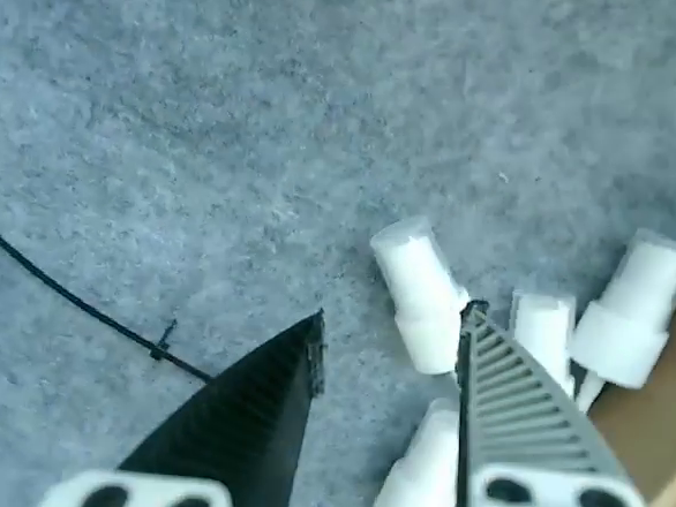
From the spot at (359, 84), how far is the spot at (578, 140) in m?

0.065 metres

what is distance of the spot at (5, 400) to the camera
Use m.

0.170 metres

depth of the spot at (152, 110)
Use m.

0.149 metres

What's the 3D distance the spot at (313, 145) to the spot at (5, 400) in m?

0.130 metres

